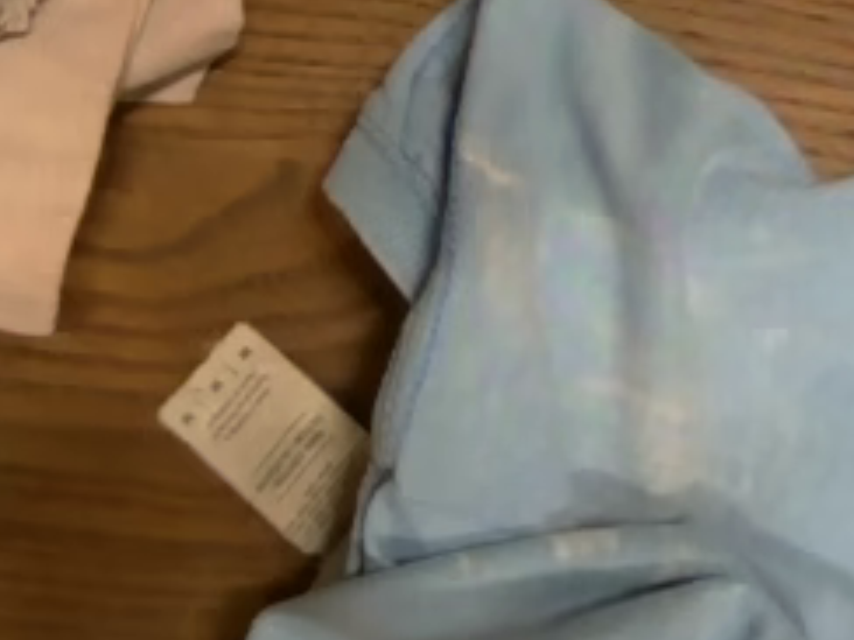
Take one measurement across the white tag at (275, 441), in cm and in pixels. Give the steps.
True size ~ 2.6 cm
Edges: (235, 485), (321, 394)
Size in pixels = sqrt((321 - 235)**2 + (485 - 394)**2) = 125 px
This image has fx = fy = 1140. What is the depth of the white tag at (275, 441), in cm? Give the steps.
Distance = focal length * true size / size in pixels = 1140 * 2.6 / 125 = 23.7 cm
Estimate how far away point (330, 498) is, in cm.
23.3
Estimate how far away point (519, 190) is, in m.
0.208
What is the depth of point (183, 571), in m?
0.231
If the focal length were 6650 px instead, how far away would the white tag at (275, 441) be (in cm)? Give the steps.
Distance = focal length * true size / size in pixels = 6650 * 2.6 / 125 = 138.3 cm
